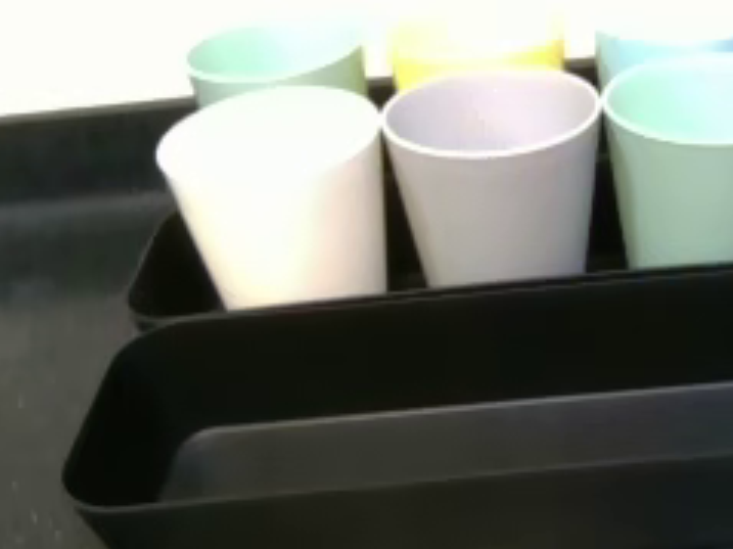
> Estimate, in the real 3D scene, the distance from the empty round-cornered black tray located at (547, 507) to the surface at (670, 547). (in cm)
4.2 centimetres
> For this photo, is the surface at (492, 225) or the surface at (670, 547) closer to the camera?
the surface at (670, 547)
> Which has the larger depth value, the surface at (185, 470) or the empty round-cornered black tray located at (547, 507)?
the surface at (185, 470)
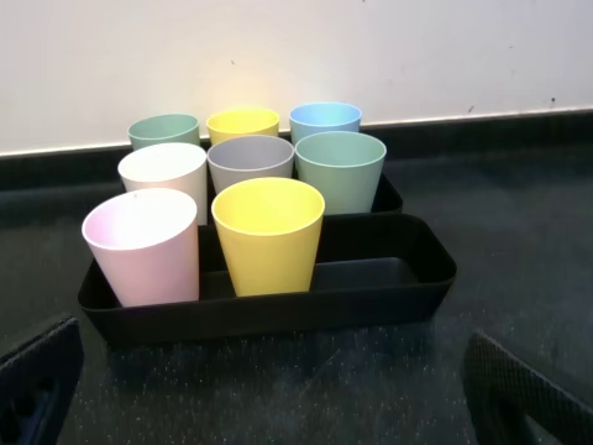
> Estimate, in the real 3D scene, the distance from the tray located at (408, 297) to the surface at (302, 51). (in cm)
29.2 centimetres
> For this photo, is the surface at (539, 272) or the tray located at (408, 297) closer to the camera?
the tray located at (408, 297)
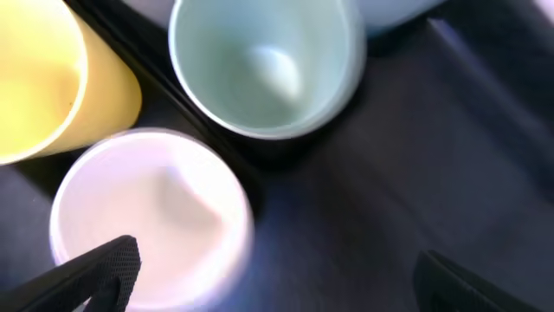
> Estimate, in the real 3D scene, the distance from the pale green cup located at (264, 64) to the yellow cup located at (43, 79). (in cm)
13.8 centimetres
